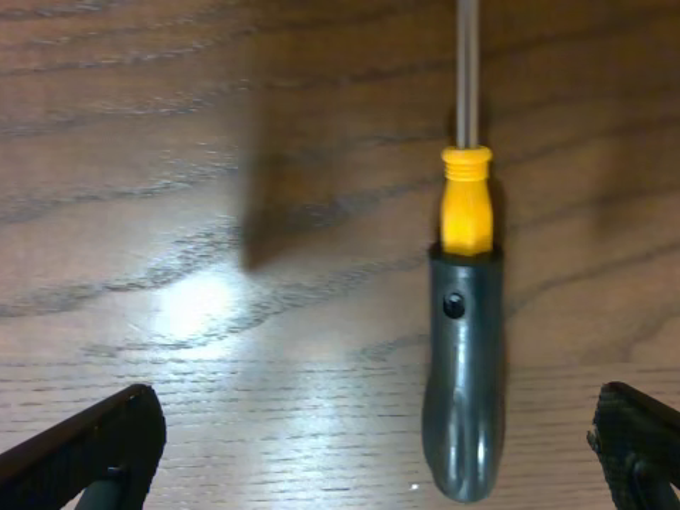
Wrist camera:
How far is the point at column 241, row 87 from me, looking through this camera?

Close to 10.6 cm.

I'm trying to figure out if the point at column 650, row 65 or the point at column 269, row 427 is closer to the camera. Which?

The point at column 650, row 65, by the look of it.

Guess how far the point at column 388, row 305 is from the lens.

I'd estimate 12.5 cm.

Relative to the camera, is the point at column 302, row 160 farther off than the point at column 604, row 442? (Y/N)

Y

Could you estimate how far the point at column 254, row 196 is from the camera?

The point at column 254, row 196 sits about 11.6 cm away.

Estimate, in the real 3D scene, the distance from the point at column 302, row 160 to the point at column 254, row 196.

Around 1.5 cm.

